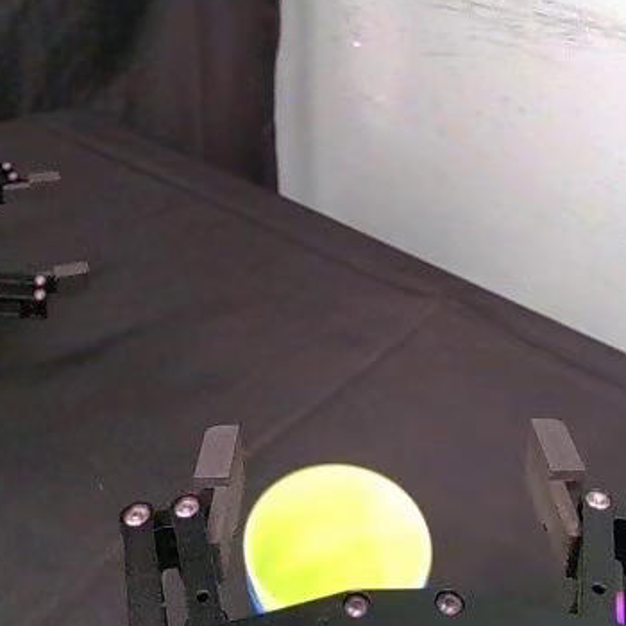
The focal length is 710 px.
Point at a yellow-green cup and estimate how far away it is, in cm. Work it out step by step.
Location: (335, 530)
Opposite edges: (244, 546), (422, 518)
Span in the image = √((422 − 244)² + (546 − 518)²) = 180 px
True span ≈ 6.3 cm
Depth = focal length × true span ÷ span in the image = 710 × 6.3 ÷ 180 = 24.9 cm
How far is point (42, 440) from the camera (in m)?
0.399
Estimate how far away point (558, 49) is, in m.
0.708
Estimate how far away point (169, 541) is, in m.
0.151
